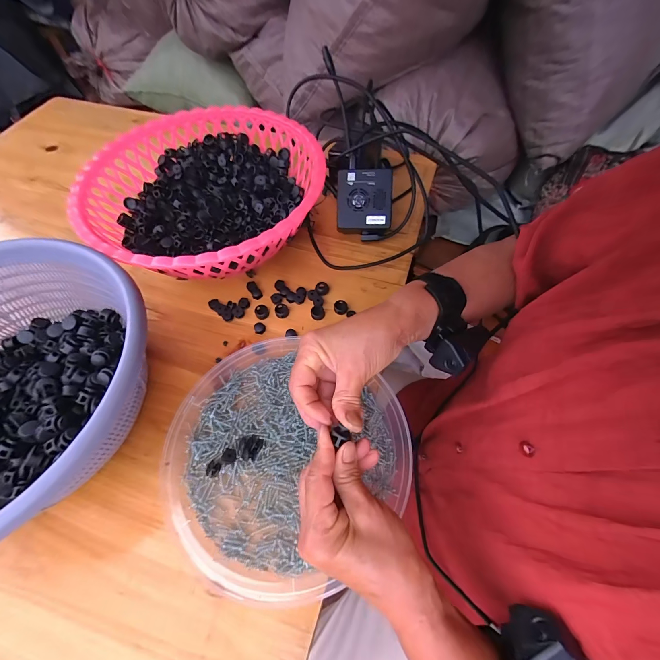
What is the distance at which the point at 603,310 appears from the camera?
0.233 metres

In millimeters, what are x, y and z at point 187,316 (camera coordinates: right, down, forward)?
(-185, -18, 404)

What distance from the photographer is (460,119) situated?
61.2cm

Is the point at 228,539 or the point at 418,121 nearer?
the point at 228,539

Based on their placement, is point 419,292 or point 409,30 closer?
point 419,292

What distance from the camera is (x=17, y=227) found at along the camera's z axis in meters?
0.497

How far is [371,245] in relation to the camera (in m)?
0.455

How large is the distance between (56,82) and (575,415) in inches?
61.84

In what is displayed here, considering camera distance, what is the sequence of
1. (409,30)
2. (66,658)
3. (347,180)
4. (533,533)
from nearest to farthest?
1. (533,533)
2. (66,658)
3. (347,180)
4. (409,30)

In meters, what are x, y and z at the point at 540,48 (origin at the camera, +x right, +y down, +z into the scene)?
(0.379, -0.506, 0.559)

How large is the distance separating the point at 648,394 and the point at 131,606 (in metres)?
0.407

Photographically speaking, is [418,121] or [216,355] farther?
[418,121]

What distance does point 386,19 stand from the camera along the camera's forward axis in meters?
0.533

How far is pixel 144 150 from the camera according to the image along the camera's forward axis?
448 millimetres

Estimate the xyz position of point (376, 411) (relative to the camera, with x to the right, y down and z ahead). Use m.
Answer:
(0.049, 0.086, 0.327)

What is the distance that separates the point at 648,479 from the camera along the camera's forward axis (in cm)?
17.0

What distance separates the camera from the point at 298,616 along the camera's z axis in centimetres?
25.2

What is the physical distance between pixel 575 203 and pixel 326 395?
276 mm

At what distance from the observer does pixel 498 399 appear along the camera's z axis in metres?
0.275

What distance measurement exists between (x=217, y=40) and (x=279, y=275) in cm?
68.9

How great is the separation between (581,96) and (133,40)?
46.46 inches

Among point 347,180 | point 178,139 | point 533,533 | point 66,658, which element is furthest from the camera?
point 178,139

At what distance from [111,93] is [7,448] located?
3.998ft
